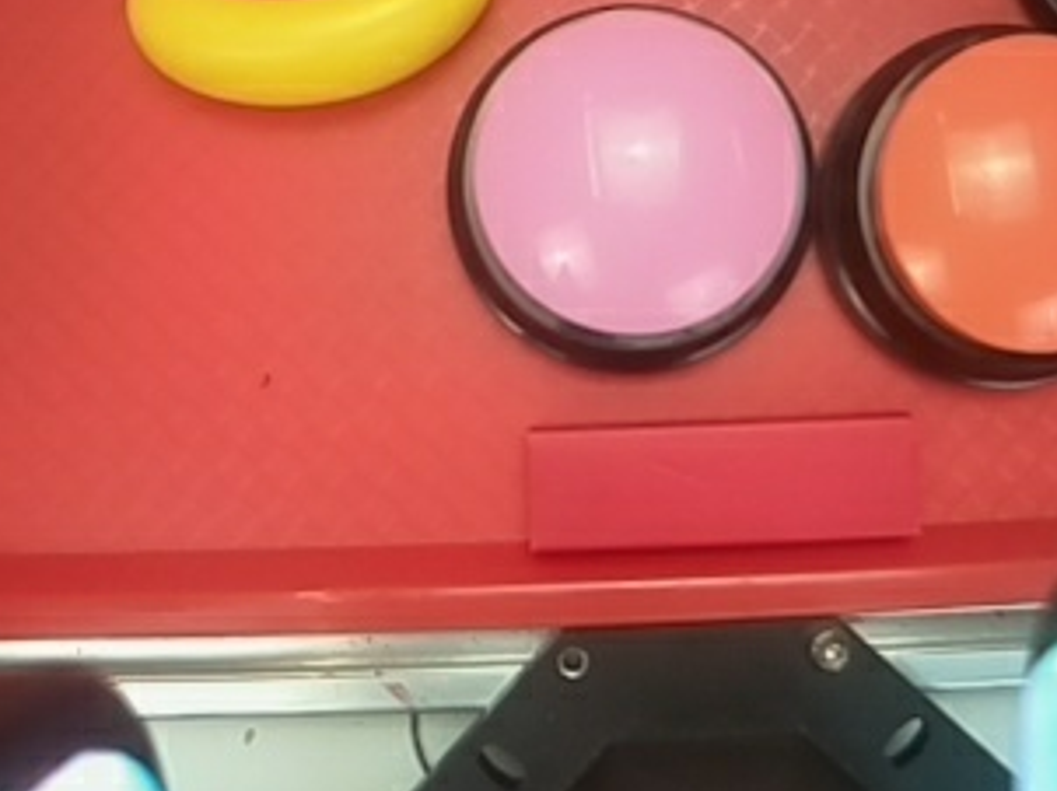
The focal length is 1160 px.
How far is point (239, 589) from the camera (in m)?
0.265
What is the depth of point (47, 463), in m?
0.277
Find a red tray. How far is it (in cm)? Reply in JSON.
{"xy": [82, 418], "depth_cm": 27.7}
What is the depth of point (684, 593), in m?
0.264
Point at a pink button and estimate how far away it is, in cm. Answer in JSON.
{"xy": [631, 180], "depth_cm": 25.0}
